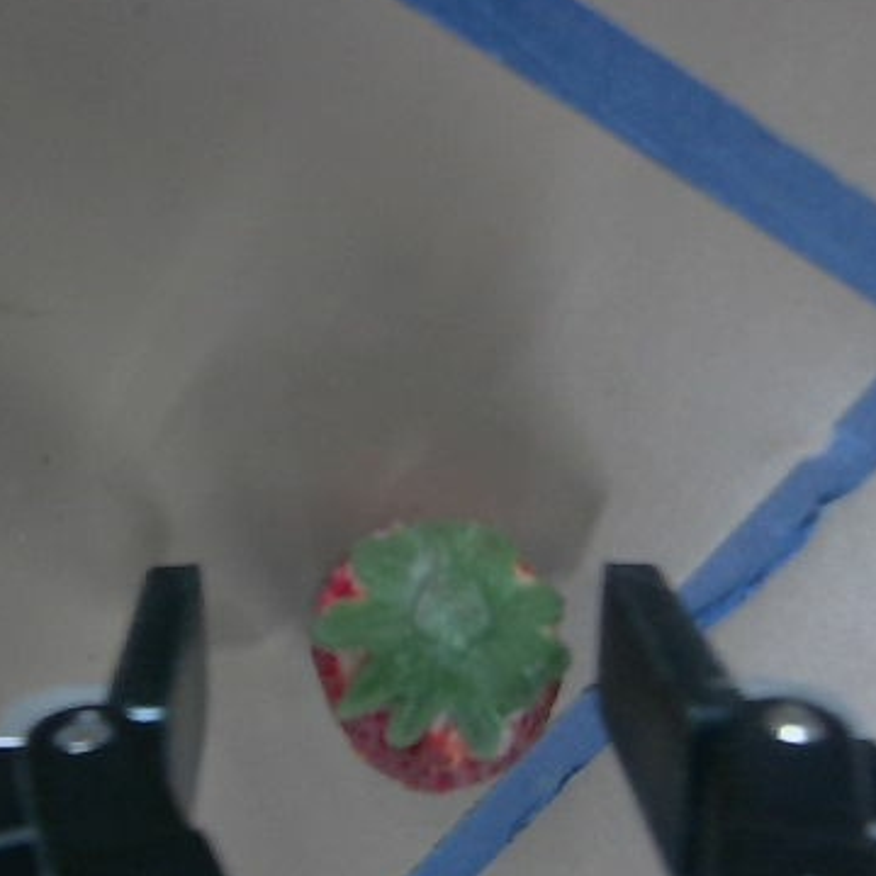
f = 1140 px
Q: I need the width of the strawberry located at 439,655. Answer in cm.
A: 3.1
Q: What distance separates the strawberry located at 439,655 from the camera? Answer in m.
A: 0.128
